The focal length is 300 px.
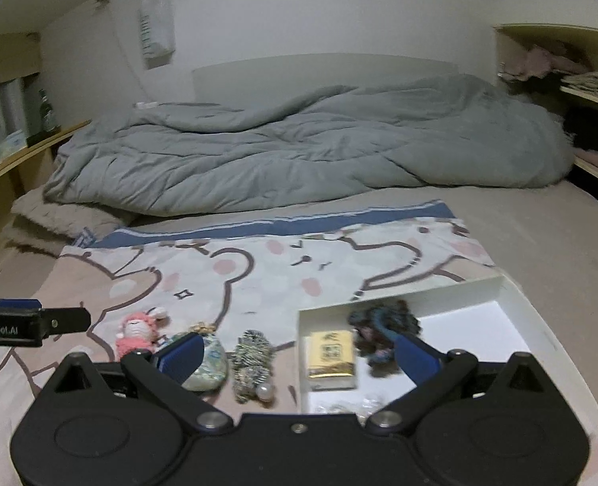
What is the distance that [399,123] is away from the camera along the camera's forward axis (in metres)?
0.900

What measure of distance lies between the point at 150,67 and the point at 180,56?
0.145 metres

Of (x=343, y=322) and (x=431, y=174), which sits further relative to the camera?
(x=431, y=174)

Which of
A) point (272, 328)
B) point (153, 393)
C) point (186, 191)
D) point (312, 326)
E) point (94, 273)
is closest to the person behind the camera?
point (153, 393)

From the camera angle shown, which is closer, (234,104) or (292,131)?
(292,131)

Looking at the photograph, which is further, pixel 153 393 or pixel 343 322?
pixel 343 322

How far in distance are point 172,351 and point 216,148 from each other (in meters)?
0.854

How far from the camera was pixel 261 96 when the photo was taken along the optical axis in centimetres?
111.7

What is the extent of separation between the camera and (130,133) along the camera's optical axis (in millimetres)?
850

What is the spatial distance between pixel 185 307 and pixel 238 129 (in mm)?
718

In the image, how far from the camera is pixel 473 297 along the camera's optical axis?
0.375 meters

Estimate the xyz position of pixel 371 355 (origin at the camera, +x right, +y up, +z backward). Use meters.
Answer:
(0.084, -0.130, -0.320)

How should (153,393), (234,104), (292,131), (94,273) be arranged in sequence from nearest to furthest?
(153,393) → (94,273) → (292,131) → (234,104)

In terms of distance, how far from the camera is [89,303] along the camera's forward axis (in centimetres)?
47.9

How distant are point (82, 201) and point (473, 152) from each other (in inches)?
44.93

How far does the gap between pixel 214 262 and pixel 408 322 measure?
0.365 metres

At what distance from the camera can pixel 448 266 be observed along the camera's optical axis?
450 millimetres

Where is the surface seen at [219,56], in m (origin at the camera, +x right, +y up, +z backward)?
(-0.324, 0.774, -1.017)

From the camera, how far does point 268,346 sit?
1.186ft

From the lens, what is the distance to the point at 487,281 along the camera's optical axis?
36.6 centimetres

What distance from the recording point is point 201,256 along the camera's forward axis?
55.9 centimetres

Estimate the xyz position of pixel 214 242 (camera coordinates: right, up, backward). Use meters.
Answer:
(-0.171, 0.003, -0.585)

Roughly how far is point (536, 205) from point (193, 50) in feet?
4.422
